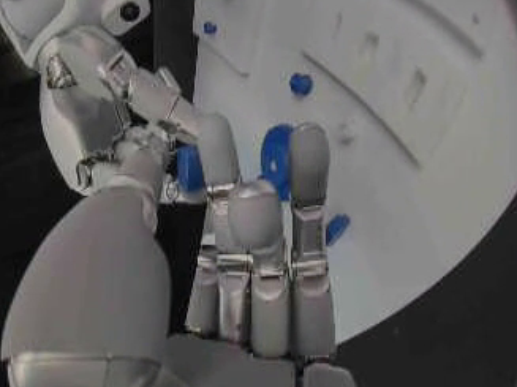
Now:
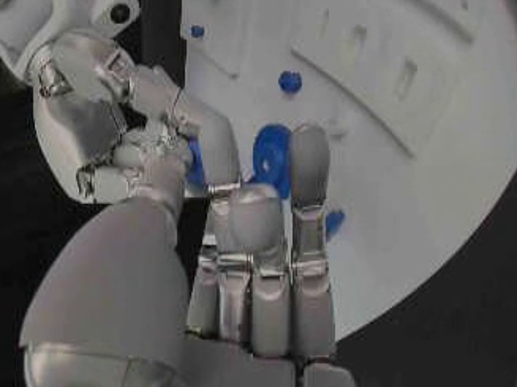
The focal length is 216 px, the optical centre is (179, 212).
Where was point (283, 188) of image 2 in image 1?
[285, 189]
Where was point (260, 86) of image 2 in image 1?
[270, 86]
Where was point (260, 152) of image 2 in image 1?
[267, 153]
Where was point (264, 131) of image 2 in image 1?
[273, 132]
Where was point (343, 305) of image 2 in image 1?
[344, 308]
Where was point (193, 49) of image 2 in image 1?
[205, 46]
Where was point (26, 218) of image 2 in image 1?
[32, 205]
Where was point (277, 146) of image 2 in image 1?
[284, 147]
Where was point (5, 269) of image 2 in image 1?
[10, 254]
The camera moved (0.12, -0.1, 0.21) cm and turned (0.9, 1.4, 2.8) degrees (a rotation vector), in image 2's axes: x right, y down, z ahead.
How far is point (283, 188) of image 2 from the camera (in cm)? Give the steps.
In image 1: (285, 189)
Lens distortion: too large to triangulate
Depth ≈ 18.8 cm
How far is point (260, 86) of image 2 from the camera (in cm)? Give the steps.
In image 1: (270, 86)
Lens distortion: too large to triangulate
Depth ≈ 19.4 cm
